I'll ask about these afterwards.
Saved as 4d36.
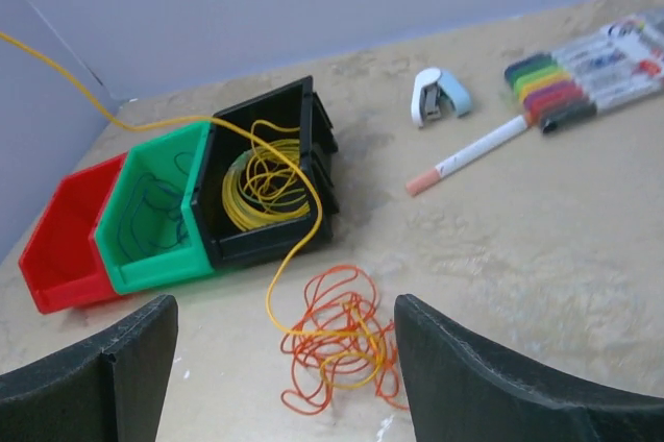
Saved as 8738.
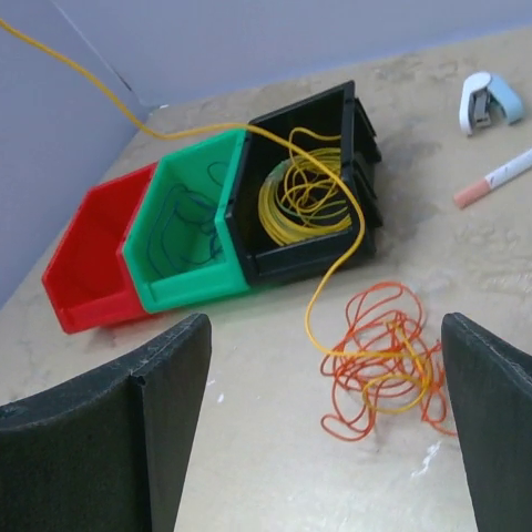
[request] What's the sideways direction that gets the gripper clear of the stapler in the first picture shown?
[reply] Left.
